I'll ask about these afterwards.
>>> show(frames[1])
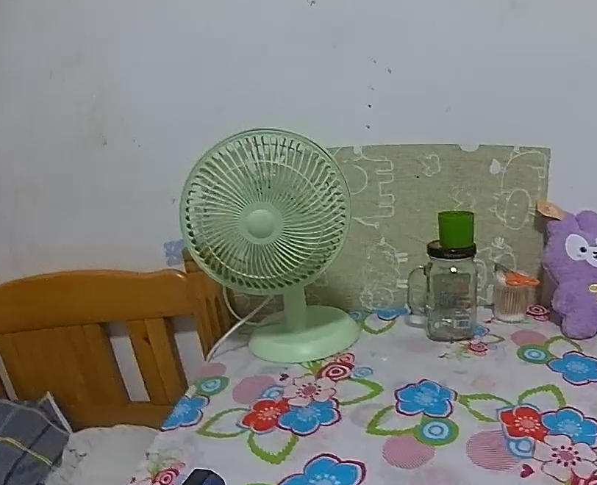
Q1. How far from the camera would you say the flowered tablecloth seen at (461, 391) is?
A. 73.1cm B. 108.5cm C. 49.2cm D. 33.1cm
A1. C

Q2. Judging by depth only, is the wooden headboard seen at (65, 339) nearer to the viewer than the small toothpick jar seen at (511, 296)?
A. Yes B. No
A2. B

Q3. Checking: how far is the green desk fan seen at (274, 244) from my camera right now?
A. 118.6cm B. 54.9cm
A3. B

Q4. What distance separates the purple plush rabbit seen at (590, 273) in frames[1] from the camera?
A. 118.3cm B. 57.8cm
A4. B

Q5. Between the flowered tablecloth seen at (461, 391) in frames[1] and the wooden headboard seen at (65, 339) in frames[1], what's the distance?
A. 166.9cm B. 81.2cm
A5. B

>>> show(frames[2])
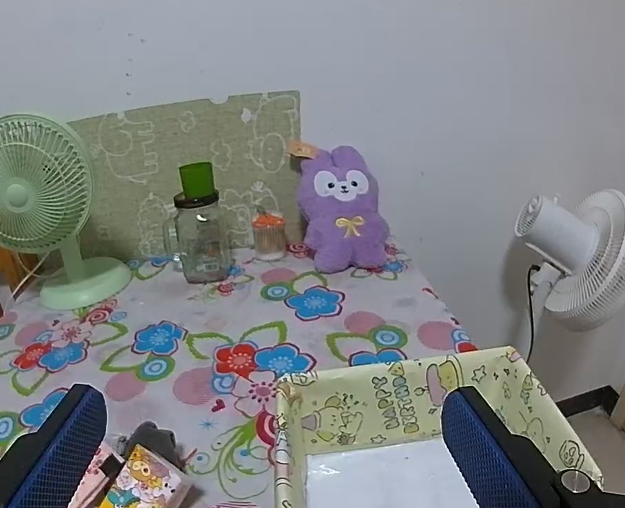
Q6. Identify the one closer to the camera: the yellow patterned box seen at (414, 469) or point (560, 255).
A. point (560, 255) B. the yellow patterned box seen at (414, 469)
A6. B

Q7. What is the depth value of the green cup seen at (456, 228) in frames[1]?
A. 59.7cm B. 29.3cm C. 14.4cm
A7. A

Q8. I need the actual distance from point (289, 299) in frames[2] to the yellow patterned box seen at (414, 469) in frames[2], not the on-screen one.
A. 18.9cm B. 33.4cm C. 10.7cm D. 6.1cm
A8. B

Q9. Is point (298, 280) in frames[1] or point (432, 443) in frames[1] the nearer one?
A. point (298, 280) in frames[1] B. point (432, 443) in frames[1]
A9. B

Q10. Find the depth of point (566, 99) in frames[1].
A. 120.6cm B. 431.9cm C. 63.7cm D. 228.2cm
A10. C

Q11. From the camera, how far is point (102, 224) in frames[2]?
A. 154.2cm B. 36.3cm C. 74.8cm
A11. C

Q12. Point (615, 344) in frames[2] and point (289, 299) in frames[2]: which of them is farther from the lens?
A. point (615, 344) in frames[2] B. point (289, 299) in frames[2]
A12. A

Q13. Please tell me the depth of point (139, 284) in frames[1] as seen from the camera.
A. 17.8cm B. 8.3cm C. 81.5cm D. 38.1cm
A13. C

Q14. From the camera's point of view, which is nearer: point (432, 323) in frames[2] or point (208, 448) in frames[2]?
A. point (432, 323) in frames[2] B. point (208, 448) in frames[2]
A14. B

